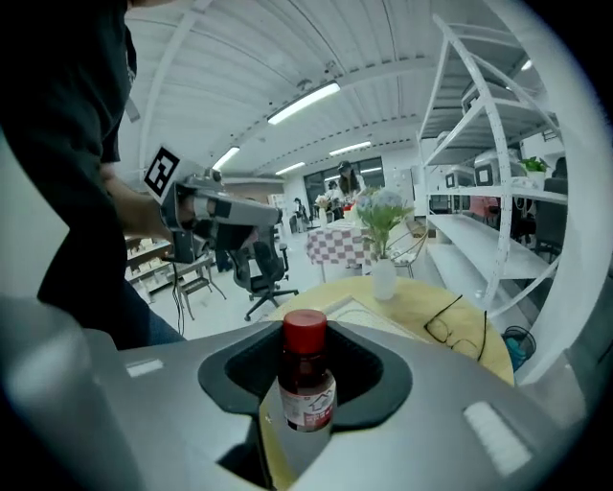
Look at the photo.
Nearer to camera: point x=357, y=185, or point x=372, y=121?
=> point x=357, y=185
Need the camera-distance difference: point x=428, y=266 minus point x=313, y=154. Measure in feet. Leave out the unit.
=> -8.0
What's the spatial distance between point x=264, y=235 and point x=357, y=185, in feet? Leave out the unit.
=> 4.5
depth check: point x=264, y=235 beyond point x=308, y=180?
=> No.
